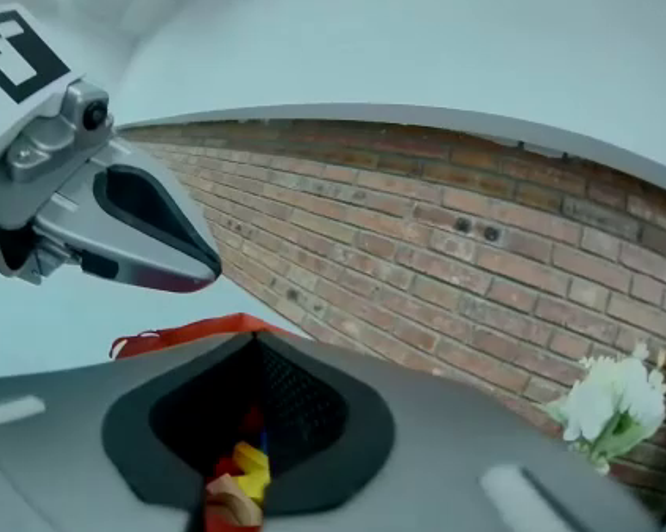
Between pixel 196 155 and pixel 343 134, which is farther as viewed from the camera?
pixel 196 155

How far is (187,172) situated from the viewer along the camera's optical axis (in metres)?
1.110

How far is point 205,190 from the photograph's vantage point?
1018 millimetres

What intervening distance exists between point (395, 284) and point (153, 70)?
8.363 ft

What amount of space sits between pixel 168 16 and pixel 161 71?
140.4 centimetres

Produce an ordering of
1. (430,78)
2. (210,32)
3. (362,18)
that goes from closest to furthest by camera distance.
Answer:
(430,78), (362,18), (210,32)

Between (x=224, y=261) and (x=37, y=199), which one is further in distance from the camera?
(x=224, y=261)

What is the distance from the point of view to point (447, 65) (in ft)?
1.525

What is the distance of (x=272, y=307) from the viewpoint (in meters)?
0.819

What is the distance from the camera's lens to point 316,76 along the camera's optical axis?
2.022 feet

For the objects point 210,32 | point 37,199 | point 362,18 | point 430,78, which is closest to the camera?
point 37,199

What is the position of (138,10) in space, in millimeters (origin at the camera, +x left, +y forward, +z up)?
(2300, 1306, 3336)

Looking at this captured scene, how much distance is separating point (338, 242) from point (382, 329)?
27.3cm

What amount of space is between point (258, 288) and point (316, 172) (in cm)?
45.9

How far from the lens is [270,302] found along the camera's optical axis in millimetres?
821

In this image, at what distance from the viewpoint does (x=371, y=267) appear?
0.692 metres

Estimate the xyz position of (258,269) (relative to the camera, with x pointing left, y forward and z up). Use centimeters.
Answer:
(27.0, 85.3, -1.7)

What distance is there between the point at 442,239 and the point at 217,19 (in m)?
1.768

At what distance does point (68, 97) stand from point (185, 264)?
11.1cm

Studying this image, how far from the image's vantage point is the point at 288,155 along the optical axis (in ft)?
2.682

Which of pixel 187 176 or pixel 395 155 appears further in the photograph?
pixel 187 176

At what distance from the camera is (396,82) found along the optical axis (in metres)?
0.519

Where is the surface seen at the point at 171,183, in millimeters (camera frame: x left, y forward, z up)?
(102, 124, 51)
